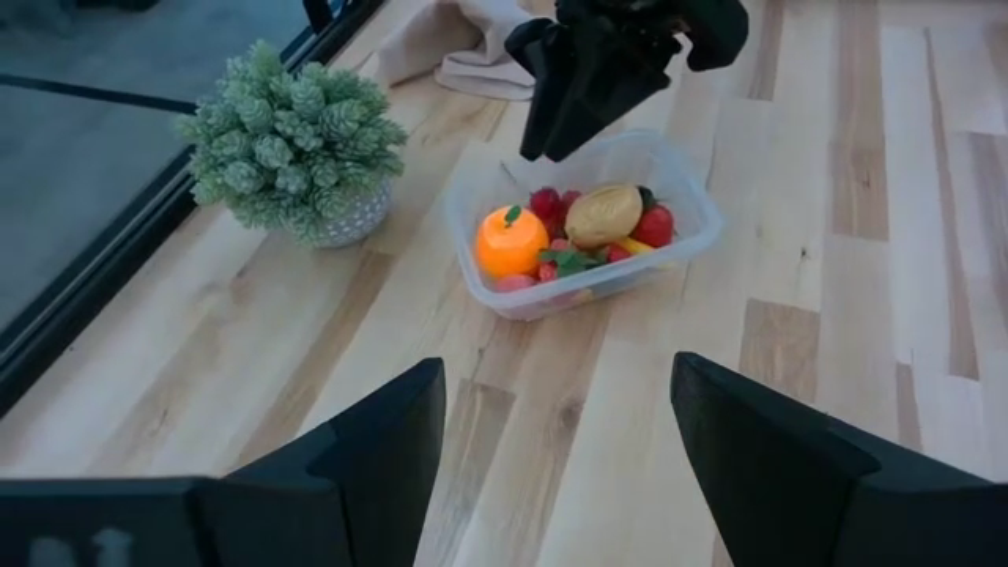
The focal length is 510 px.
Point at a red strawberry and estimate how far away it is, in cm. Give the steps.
Pixel: (655, 226)
Opposite edges: (647, 243), (668, 210)
Size in the image = sqrt((668 - 647)^2 + (243 - 210)^2) = 39 px
True size: about 2.8 cm
Distance = focal length * true size / size in the image = 510 * 2.8 / 39 = 36.6 cm
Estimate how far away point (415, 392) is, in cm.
8.6
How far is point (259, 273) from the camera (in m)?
0.426
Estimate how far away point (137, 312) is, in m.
0.417
